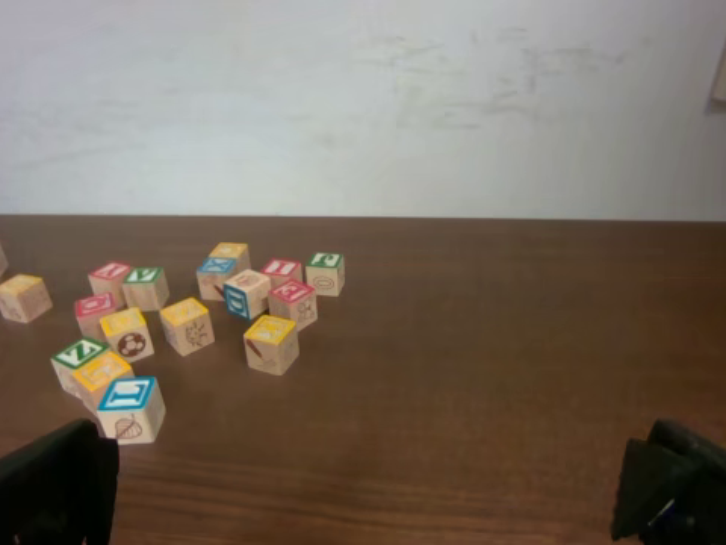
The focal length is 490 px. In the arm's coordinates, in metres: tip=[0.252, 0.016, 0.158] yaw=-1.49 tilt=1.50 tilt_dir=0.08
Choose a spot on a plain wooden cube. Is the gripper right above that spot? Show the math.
Plain wooden cube: pixel (273, 347)
Spot straight below the gripper: below the picture
Error right in the picture ≈ -0.058 m
Error up in the picture ≈ 0.221 m
Picture right, in the arm's axes = (cos(yaw), sin(yaw)) = (cos(-1.49), sin(-1.49)) = (0.081, -0.997)
Picture up, in the arm's axes = (-sin(yaw), cos(yaw)) = (0.997, 0.081)
Move = error right * picture right + error up * picture up = -0.058 * (0.081, -0.997) + 0.221 * (0.997, 0.081) = (0.216, 0.076) m
Goal = tip + move = (0.252, 0.016) + (0.216, 0.076) = (0.468, 0.092) m
Length of the move = sqrt(0.216^2 + 0.076^2) = 0.229 m
Lined up (within 0.02 m)? 0.229 >= 0.02, so no
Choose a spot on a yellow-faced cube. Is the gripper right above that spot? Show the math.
Yellow-faced cube: pixel (124, 324)
Spot straight below the gripper: below the picture
Error right in the picture ≈ -0.179 m
Error up in the picture ≈ 0.248 m
Picture right, in the arm's axes = (cos(yaw), sin(yaw)) = (cos(-1.49), sin(-1.49)) = (0.081, -0.997)
Picture up, in the arm's axes = (-sin(yaw), cos(yaw)) = (0.997, 0.081)
Move = error right * picture right + error up * picture up = -0.179 * (0.081, -0.997) + 0.248 * (0.997, 0.081) = (0.233, 0.199) m
Goal = tip + move = (0.252, 0.016) + (0.233, 0.199) = (0.485, 0.215) m
Length of the move = sqrt(0.233^2 + 0.199^2) = 0.306 m
Lined up (within 0.02 m)? 0.306 >= 0.02, so no
